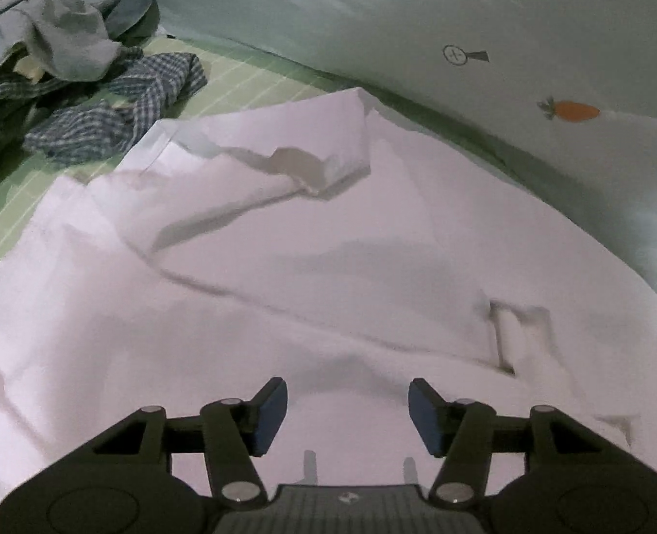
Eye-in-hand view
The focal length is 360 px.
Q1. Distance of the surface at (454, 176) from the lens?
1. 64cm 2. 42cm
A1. 2

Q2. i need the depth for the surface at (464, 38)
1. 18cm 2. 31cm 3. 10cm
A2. 2

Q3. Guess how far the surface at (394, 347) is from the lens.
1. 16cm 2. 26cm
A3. 2

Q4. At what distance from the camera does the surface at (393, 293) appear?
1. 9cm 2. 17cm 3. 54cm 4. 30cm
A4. 4

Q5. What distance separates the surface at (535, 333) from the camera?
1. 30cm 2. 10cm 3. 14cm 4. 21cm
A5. 1

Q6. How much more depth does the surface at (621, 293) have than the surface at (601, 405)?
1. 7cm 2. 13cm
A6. 2

